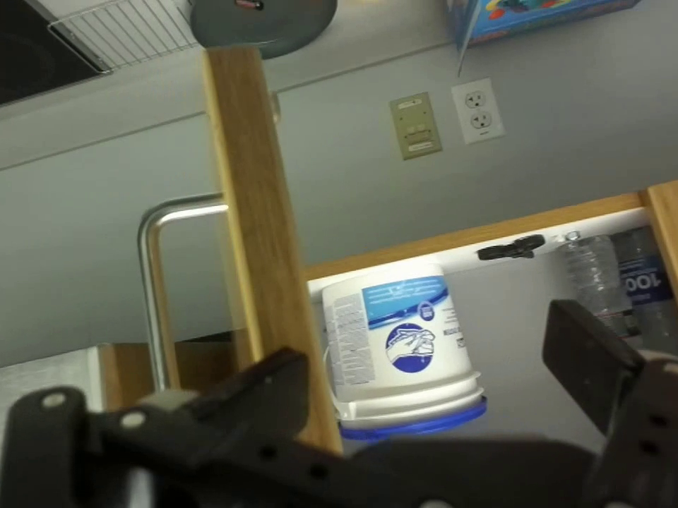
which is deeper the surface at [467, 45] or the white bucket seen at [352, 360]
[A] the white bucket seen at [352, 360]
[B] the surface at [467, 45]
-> [B] the surface at [467, 45]
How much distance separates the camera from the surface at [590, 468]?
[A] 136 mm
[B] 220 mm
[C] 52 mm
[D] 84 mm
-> [D] 84 mm
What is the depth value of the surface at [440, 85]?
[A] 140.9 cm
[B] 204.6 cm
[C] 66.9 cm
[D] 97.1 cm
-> [D] 97.1 cm
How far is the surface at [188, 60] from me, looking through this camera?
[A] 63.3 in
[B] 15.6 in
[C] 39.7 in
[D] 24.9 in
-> [C] 39.7 in
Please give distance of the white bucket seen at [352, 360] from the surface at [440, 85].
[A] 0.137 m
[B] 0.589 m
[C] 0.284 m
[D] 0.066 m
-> [B] 0.589 m
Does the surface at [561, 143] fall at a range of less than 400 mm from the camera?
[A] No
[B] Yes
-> [A] No
